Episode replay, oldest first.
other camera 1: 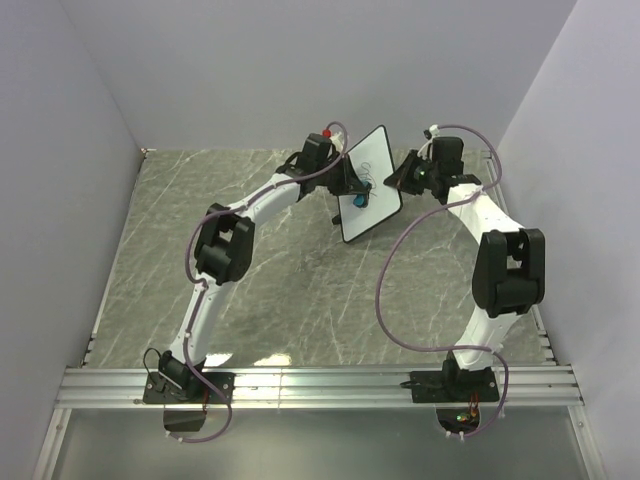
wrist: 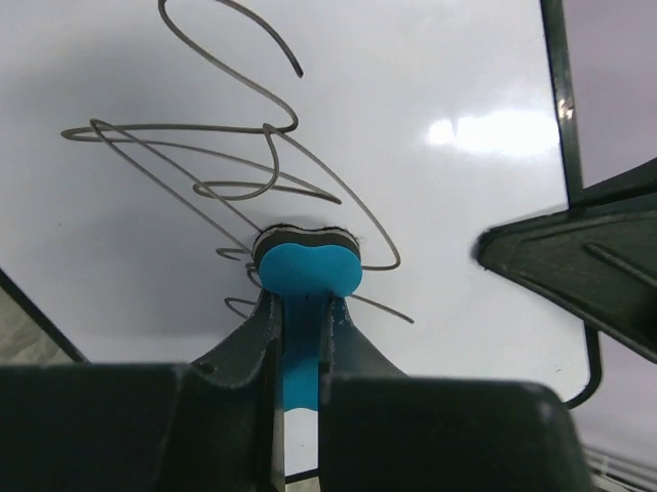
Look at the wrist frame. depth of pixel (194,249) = 14.7 centimeters
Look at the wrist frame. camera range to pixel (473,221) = 14.0 centimeters
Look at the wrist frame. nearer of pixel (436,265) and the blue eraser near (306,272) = the blue eraser near (306,272)
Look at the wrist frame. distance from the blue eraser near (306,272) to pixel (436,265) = 5.2 centimeters
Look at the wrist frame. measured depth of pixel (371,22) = 11.5 centimeters
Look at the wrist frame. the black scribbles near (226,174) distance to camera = 13.5 centimeters
